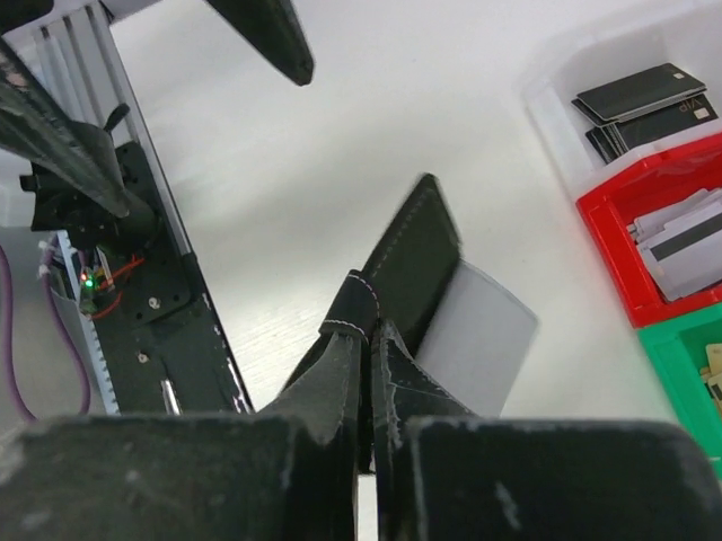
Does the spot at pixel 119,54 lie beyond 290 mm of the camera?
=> yes
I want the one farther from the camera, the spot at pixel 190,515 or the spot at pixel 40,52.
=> the spot at pixel 40,52
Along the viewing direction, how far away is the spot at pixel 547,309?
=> ~428 mm
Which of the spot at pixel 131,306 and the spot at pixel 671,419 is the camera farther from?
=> the spot at pixel 131,306
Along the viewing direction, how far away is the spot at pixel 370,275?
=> ~148 mm
